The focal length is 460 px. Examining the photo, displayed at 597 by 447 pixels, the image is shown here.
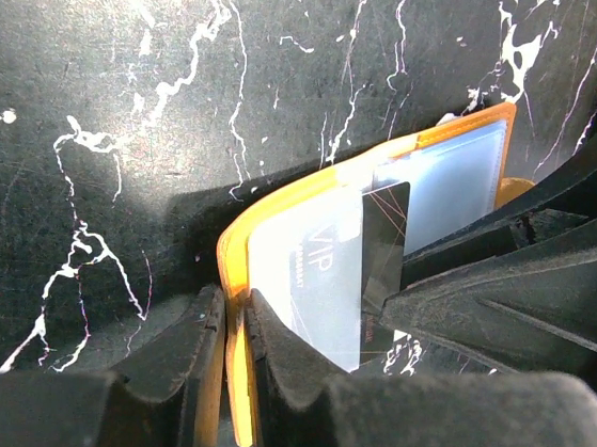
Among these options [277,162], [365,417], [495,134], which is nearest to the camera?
[365,417]

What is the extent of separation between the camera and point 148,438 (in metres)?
0.045

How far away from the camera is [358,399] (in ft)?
0.108

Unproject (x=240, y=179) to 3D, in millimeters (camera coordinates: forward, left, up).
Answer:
(149, 19, 14)

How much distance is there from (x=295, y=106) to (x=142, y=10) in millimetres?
56

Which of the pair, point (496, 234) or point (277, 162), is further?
point (496, 234)

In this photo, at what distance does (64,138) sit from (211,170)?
0.146 ft

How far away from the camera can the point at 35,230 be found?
0.375 ft

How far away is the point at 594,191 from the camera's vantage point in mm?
181

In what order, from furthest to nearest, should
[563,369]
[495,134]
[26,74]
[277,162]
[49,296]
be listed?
[495,134], [563,369], [277,162], [49,296], [26,74]

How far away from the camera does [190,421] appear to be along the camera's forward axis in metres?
0.065

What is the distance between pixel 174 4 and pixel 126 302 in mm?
87

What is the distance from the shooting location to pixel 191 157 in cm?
13.5

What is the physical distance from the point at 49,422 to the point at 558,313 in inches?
6.83

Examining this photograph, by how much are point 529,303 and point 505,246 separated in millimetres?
29

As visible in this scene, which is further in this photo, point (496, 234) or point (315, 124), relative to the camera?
point (496, 234)

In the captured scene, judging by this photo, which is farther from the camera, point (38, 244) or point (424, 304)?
point (424, 304)

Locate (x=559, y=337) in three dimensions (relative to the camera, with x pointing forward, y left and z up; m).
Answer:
(0.171, -0.090, -0.040)

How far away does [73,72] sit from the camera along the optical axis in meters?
0.106

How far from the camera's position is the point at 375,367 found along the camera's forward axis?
245 millimetres

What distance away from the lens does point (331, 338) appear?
0.623 ft

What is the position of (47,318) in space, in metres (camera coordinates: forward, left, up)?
(0.125, 0.073, -0.028)

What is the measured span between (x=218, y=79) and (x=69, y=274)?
0.230 ft
